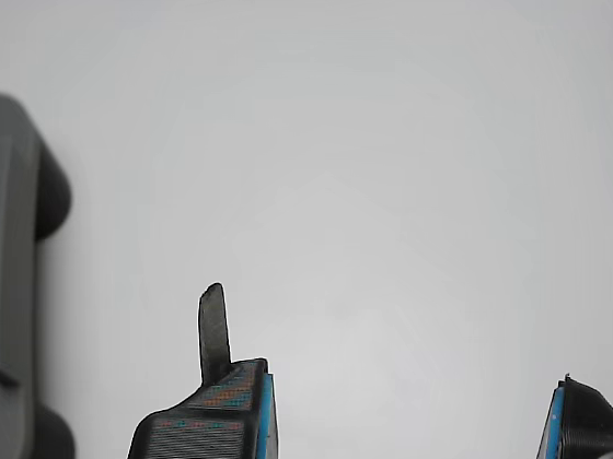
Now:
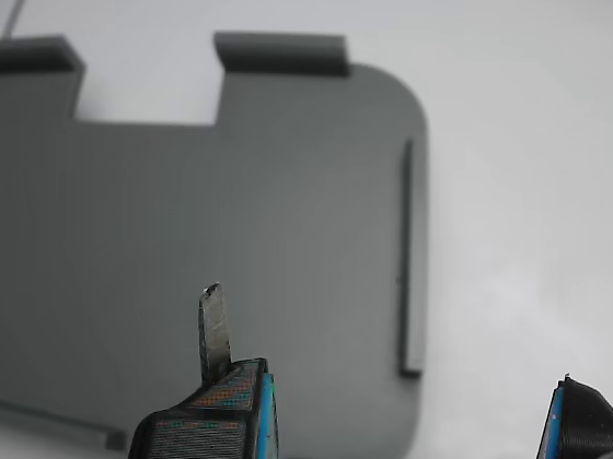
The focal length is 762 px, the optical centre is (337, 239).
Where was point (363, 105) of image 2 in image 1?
out of view
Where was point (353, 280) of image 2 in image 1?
out of view
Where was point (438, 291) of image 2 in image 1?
[83, 309]
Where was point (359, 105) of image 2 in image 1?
out of view
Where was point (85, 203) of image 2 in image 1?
out of view
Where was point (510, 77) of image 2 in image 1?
[142, 90]
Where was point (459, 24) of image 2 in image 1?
[96, 57]
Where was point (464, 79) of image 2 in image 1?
[99, 105]
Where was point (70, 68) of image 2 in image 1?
out of view
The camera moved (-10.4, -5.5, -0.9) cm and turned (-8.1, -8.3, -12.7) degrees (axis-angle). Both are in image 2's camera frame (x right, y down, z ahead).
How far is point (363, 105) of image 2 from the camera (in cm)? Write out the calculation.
In image 1: out of view, so can't triangulate
Depth by eye ≈ 29.0 cm
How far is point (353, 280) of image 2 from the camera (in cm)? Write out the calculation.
In image 1: out of view, so can't triangulate
Depth by eye ≈ 26.8 cm
